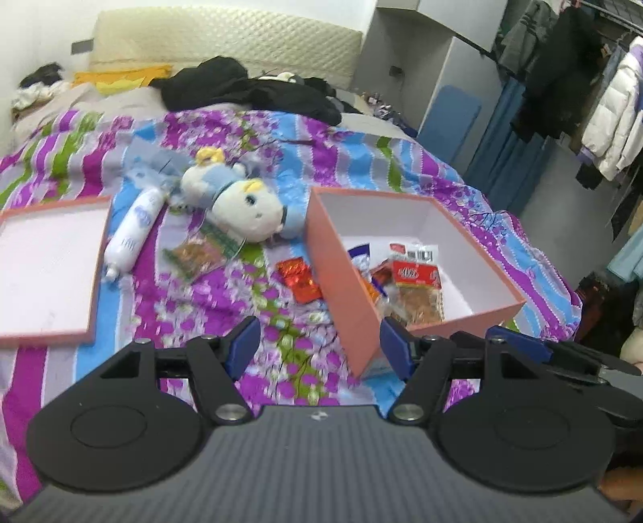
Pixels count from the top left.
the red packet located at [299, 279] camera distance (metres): 0.523
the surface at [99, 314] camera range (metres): 0.360
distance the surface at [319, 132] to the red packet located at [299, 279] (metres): 0.518
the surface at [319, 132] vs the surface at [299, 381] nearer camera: surface at [299, 381]
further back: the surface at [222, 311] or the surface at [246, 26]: surface at [246, 26]
